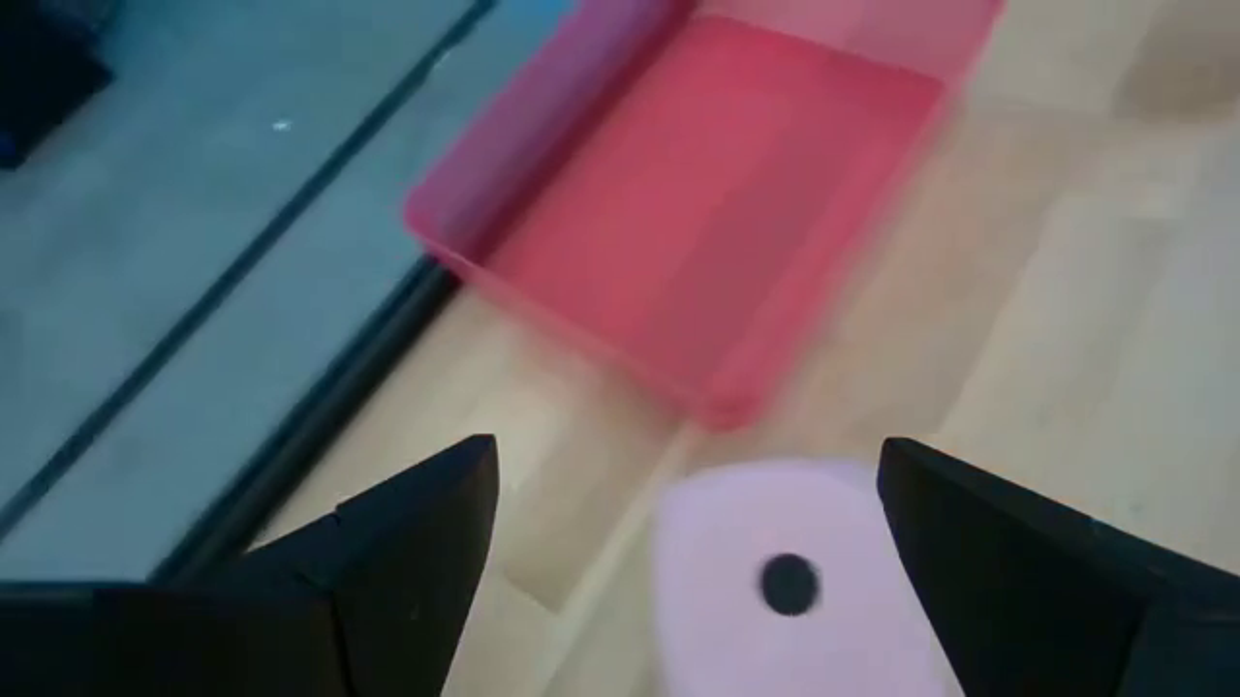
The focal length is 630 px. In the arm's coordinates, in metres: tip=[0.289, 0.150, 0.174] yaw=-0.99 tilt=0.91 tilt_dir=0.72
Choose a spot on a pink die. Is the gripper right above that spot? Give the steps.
Pink die: at (795, 583)
Where the gripper would land: (712, 565)
Offset right in the image ≈ 0.022 m
Offset up in the image ≈ -0.005 m
Image right, in the arm's axes = (cos(yaw), sin(yaw)) = (cos(-0.99), sin(-0.99)) = (0.549, -0.836)
Image up, in the arm's axes = (-sin(yaw), cos(yaw)) = (0.836, 0.549)
Move = offset right * image right + offset up * image up = 0.022 * (0.549, -0.836) + (-0.005) * (0.836, 0.549) = (0.008, -0.021) m
New position = tip + move = (0.289, 0.150) + (0.008, -0.021) = (0.297, 0.129) m
Distance to move = sqrt(0.008^2 + (-0.021)^2) = 0.022 m
Lined up (within 0.02 m)? 0.022 >= 0.02, so no
